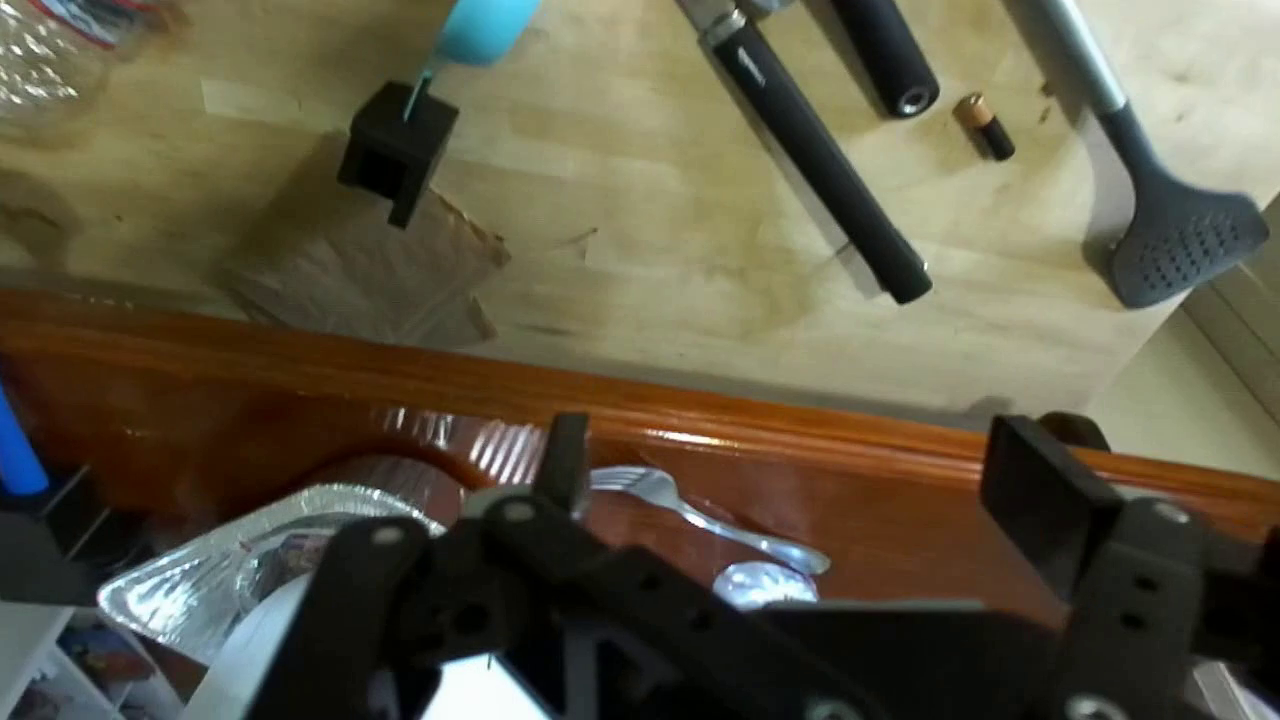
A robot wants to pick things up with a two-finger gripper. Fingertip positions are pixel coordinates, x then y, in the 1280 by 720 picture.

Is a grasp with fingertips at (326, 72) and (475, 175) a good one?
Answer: Yes

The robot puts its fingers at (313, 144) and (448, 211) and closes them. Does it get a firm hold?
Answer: Yes

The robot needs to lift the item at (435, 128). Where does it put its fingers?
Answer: [[334, 122], [452, 176]]

